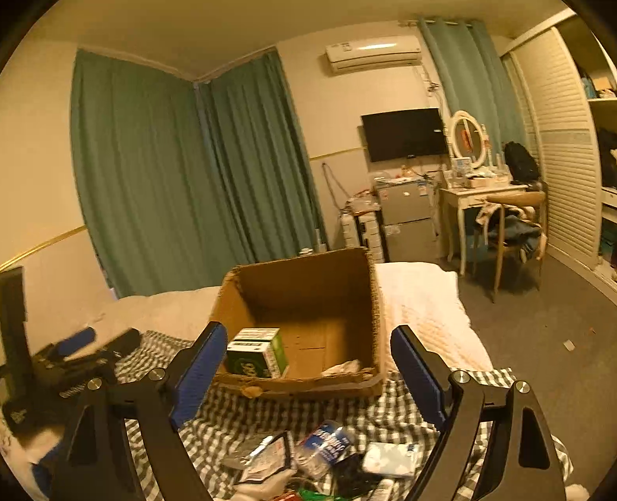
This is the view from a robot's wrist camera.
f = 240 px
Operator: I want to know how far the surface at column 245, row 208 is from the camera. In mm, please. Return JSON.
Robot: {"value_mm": 2368}
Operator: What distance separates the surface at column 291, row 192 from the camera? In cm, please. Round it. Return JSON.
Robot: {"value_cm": 224}
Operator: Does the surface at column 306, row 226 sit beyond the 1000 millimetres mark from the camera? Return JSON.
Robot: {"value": true}
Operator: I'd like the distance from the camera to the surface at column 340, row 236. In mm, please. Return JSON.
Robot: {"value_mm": 2267}
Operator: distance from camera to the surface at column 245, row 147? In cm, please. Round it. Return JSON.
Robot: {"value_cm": 217}
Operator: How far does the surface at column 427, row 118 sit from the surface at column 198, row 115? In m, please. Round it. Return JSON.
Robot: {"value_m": 2.17}
